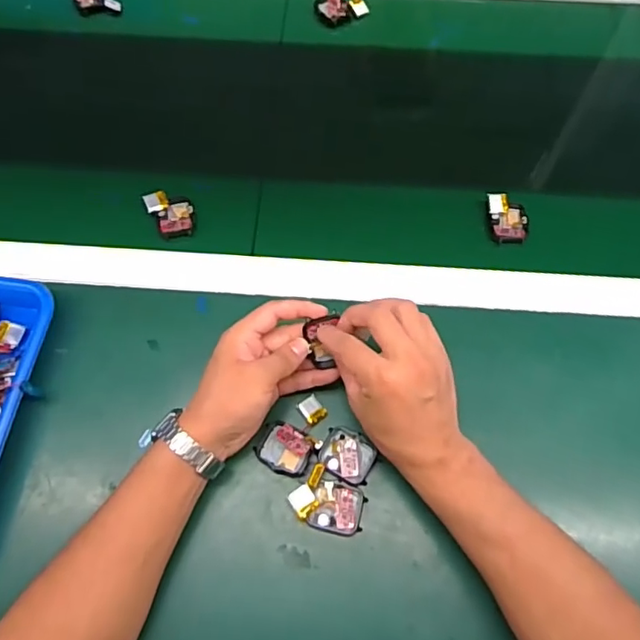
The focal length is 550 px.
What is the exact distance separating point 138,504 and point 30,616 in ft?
0.306

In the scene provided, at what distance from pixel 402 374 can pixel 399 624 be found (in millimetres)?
197

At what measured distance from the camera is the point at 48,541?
1.437 feet

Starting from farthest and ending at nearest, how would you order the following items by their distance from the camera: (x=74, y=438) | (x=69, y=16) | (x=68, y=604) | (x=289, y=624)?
(x=69, y=16), (x=74, y=438), (x=289, y=624), (x=68, y=604)

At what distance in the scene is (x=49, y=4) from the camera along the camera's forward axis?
0.671 m

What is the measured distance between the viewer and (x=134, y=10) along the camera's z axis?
0.670 meters

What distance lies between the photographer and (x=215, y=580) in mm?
420

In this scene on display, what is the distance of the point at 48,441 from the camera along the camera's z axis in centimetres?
46.8

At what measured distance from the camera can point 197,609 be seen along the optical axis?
0.411 m

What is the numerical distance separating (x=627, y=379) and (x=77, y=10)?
735 millimetres

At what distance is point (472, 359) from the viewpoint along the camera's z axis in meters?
0.495

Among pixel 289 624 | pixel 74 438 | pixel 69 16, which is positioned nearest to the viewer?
pixel 289 624

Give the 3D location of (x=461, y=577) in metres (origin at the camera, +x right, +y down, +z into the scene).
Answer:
(0.110, 0.199, 0.424)

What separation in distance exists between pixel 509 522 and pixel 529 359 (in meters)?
0.164

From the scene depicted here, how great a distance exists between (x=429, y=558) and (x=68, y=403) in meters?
0.331

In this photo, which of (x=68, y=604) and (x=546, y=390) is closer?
(x=68, y=604)

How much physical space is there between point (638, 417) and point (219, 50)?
55.3 centimetres

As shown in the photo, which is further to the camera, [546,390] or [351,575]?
[546,390]

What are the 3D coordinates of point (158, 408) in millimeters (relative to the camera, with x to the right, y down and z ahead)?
(-142, 78, 483)

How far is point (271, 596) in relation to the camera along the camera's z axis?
1.368 ft

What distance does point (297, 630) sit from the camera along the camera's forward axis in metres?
0.408

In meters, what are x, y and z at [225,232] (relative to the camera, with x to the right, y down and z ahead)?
(-0.095, -0.089, 0.555)

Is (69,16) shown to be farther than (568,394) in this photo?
Yes
